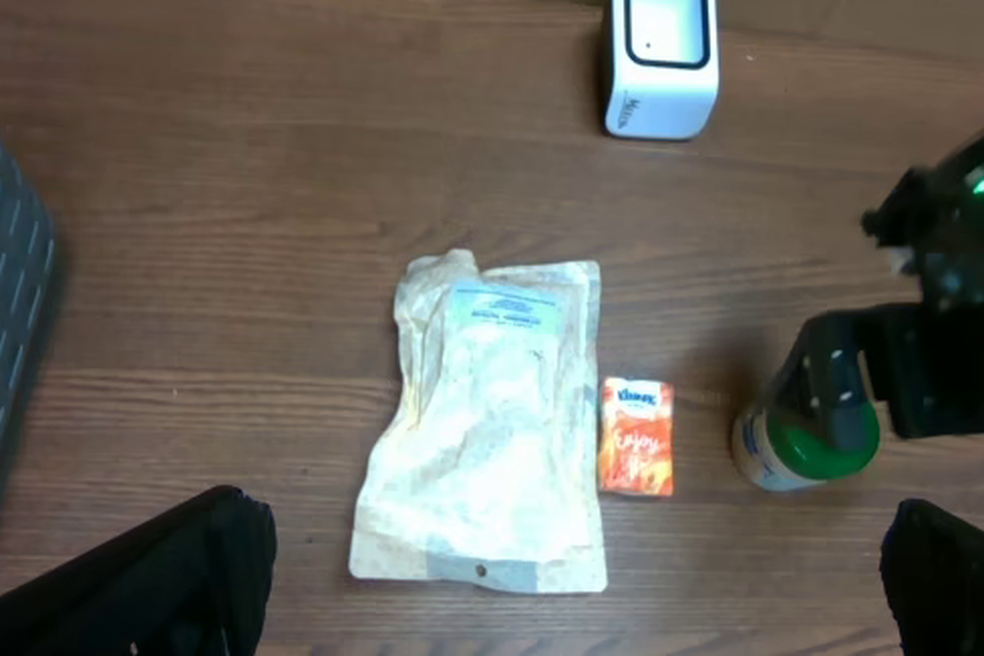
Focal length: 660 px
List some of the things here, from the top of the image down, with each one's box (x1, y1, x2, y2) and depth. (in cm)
clear plastic bag: [350, 250, 606, 592], 40.9 cm
orange tissue packet: [598, 378, 674, 497], 43.1 cm

